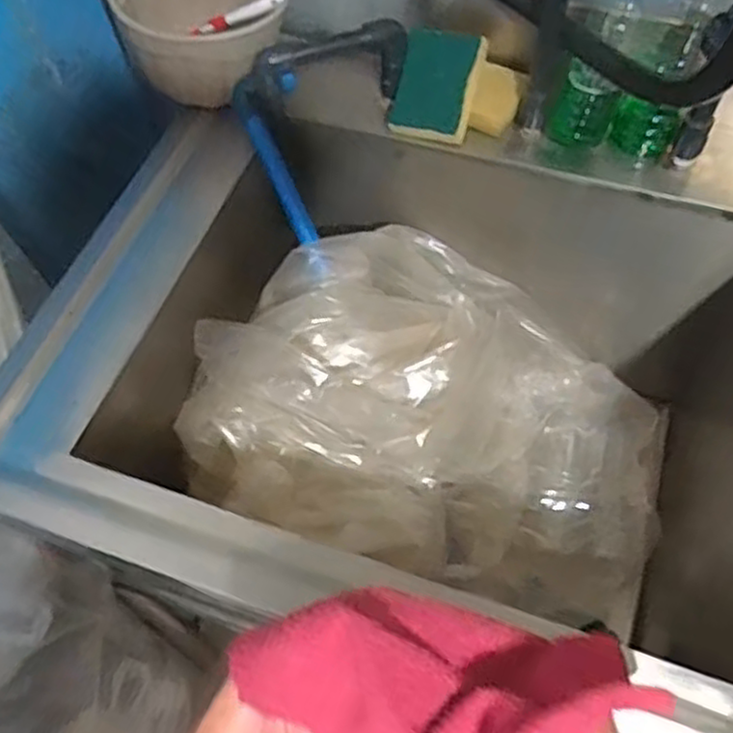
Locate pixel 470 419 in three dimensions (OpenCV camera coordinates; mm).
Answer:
(116, 59, 832)

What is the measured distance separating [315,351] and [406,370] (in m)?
0.095

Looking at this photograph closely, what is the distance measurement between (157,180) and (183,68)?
116 mm

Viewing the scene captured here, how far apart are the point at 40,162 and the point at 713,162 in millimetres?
732

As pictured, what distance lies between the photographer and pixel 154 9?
2.597 ft

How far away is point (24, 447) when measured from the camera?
59.6cm

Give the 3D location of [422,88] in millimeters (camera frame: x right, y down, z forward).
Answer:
(56, -277, 742)

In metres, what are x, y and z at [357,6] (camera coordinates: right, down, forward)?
(-0.010, -0.378, 0.782)

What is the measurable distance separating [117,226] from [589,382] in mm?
575

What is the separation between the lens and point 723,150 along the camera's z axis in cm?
73.5

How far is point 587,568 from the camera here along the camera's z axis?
2.768ft

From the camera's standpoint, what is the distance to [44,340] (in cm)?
64.7

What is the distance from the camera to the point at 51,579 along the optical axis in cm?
72.1

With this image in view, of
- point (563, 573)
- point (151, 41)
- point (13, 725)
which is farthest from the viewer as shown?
point (563, 573)

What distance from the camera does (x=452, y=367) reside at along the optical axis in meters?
0.794

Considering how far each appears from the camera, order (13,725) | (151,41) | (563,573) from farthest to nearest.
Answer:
1. (563,573)
2. (151,41)
3. (13,725)

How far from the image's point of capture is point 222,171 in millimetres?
755

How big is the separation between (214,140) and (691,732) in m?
0.669

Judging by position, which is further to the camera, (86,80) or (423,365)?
(86,80)

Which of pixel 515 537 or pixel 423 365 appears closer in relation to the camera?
pixel 423 365

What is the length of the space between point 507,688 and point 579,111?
1.722 feet

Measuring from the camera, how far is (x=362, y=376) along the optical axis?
0.777m

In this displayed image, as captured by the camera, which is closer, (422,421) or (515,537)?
(422,421)
